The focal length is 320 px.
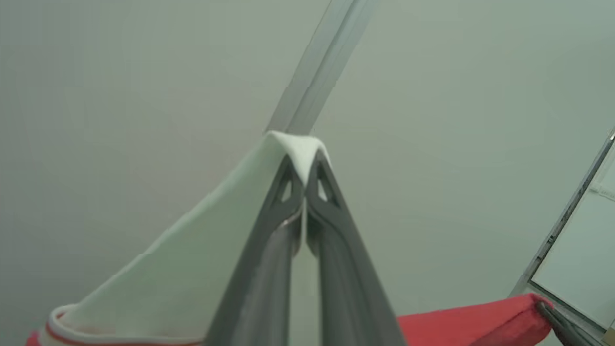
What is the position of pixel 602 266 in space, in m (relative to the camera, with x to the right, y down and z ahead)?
(2.546, 0.809, 2.829)

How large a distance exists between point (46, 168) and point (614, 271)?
3.851 metres

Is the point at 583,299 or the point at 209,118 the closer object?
the point at 209,118

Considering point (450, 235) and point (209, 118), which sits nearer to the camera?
point (209, 118)

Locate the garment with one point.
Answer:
[169, 273]

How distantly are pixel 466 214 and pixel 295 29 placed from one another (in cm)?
61.3

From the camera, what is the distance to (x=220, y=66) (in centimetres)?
36.3

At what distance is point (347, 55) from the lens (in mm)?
447

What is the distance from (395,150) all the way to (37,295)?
1.823ft

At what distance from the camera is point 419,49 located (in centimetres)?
50.1

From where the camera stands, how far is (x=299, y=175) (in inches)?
3.54

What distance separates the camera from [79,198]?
13.69 inches

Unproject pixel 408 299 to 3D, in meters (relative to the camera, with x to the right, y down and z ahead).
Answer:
(0.242, 0.304, 0.804)

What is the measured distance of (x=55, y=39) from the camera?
0.901 ft

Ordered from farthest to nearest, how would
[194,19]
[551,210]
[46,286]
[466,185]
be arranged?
[551,210], [466,185], [46,286], [194,19]

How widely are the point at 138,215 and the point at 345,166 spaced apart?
31.5cm

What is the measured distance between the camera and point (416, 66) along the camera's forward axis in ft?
1.682

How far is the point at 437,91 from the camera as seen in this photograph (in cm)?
55.9
